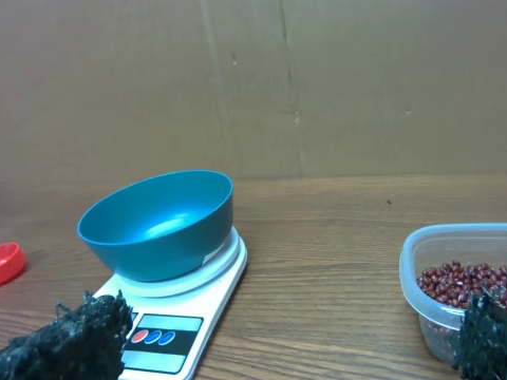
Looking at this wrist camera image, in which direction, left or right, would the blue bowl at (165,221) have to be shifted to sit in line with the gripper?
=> right
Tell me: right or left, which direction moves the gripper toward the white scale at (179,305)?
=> left
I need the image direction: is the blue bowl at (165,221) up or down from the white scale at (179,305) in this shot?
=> up
